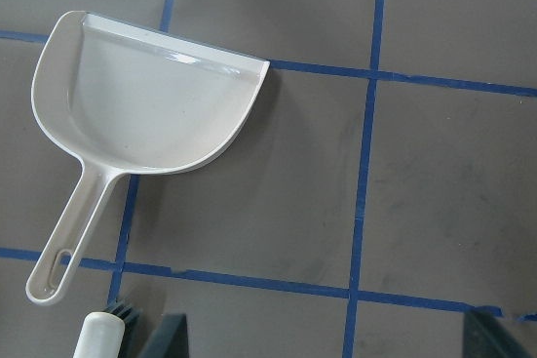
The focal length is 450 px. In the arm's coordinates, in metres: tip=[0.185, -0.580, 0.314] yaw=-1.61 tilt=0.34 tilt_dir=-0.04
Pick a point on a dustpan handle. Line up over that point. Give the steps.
Dustpan handle: pixel (50, 277)
Going straight down, the gripper lands at: (304, 290)
Error right in the image ≈ -0.228 m
Error up in the image ≈ 0.016 m
Image right, in the arm's axes = (cos(yaw), sin(yaw)) = (cos(-1.61), sin(-1.61)) = (-0.039, -0.999)
Image up, in the arm's axes = (-sin(yaw), cos(yaw)) = (0.999, -0.039)
Move = error right × image right + error up × image up = -0.228 × (-0.039, -0.999) + 0.016 × (0.999, -0.039) = (0.025, 0.227) m
Goal = tip + move = (0.185, -0.580) + (0.025, 0.227) = (0.210, -0.353) m
Distance to move = √(0.025² + 0.227²) = 0.228 m
Lined up before the move (within 0.02 m)? 0.228 ≥ 0.02, so no
